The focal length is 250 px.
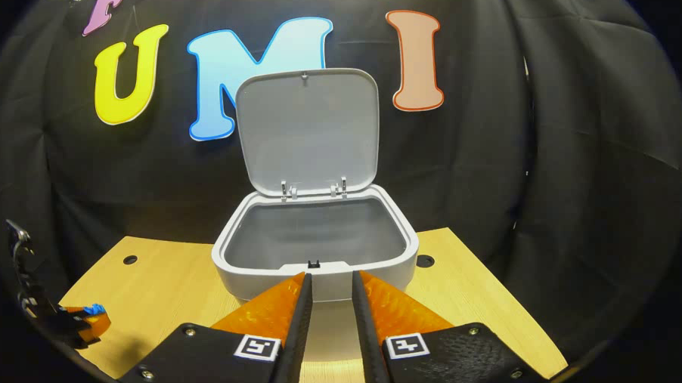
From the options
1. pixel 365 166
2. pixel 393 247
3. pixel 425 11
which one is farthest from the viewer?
pixel 425 11

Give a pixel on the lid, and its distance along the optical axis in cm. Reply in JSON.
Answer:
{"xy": [307, 131], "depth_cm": 30.9}

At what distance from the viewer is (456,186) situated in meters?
0.640

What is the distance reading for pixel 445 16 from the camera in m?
0.435

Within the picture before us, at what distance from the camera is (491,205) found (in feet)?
2.084

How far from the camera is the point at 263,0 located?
0.376 metres

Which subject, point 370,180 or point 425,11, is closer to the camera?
point 370,180

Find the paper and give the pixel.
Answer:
(94,309)

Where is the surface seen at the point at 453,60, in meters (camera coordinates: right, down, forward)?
(0.300, -0.378, 0.492)

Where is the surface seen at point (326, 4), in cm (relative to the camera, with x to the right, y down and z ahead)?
(-2.8, -48.9, 40.1)

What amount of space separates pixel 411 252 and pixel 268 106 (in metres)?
0.255

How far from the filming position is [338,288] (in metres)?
0.200

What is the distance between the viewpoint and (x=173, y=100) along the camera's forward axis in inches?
17.19

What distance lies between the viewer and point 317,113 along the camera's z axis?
29.7 centimetres

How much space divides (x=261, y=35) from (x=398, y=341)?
60.0 cm

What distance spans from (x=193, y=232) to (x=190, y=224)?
0.101ft

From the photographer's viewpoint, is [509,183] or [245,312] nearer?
[245,312]

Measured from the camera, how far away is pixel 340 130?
0.313 m

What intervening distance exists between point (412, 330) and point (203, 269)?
61.2 cm
